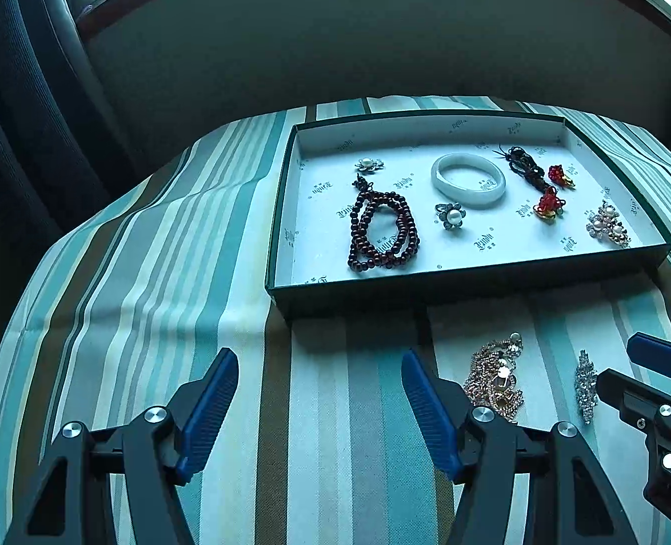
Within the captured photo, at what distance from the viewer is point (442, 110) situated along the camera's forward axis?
0.913ft

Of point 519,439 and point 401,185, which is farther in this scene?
point 401,185

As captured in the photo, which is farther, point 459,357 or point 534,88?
point 534,88

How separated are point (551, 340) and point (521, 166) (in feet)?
0.590

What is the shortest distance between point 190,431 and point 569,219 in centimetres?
29.4

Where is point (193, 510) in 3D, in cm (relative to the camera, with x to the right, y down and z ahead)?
(-7.6, 13.1, 11.7)

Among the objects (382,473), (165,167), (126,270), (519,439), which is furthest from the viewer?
(165,167)

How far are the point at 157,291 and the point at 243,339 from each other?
0.101 meters

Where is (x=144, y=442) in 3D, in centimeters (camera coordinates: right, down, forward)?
(-4.8, 4.3, 5.7)

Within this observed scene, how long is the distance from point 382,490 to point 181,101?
2.707ft

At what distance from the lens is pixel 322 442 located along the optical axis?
5.51 inches

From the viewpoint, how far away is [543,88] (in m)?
0.565

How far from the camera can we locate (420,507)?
0.364ft

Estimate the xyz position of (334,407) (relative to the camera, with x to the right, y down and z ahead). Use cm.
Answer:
(0.0, 7.1, 15.2)

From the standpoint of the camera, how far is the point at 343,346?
0.568ft

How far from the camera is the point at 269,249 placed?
18.0 centimetres

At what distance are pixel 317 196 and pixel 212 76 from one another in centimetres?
56.4

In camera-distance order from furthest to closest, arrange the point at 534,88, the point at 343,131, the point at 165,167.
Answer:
the point at 534,88, the point at 165,167, the point at 343,131

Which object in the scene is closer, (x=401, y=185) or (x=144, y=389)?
(x=144, y=389)

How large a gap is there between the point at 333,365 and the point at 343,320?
0.029 metres

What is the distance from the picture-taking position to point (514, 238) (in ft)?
0.668

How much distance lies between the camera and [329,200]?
257mm

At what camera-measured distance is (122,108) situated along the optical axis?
1.903 ft
